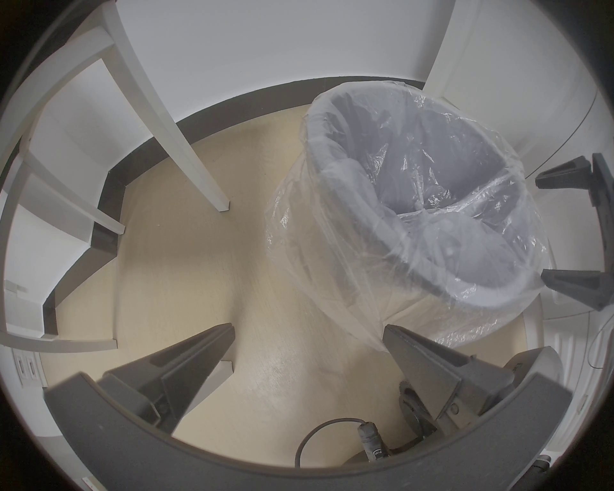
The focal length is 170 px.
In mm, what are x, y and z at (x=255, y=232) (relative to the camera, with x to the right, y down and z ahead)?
(-107, -27, 331)

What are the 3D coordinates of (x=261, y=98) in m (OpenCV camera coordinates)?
(-0.147, -0.468, 0.405)

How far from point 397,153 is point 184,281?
0.444 meters

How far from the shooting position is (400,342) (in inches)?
2.65

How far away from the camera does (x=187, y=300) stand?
28.6cm

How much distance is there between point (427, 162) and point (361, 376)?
1.200 ft

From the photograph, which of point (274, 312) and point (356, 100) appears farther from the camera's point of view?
point (274, 312)

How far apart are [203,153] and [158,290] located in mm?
407

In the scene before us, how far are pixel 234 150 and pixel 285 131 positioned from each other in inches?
6.28

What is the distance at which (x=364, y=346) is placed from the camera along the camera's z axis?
0.859 ft

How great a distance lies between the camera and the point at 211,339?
0.230 ft

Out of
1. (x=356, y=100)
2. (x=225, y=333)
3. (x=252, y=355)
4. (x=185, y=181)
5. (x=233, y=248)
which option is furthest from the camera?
(x=185, y=181)

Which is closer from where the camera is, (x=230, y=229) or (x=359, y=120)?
(x=359, y=120)

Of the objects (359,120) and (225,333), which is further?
(359,120)

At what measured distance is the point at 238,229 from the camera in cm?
33.4

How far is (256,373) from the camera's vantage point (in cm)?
24.8

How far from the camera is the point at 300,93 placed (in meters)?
0.434

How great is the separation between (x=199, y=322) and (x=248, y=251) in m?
0.177

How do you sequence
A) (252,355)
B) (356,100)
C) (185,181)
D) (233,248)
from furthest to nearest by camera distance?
(185,181) → (233,248) → (252,355) → (356,100)

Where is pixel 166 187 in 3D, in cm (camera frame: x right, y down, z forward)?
(-41.5, -17.4, 37.9)

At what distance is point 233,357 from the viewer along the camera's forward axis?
255 millimetres

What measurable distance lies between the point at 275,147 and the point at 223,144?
0.175 metres

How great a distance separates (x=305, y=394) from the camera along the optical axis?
23.5cm
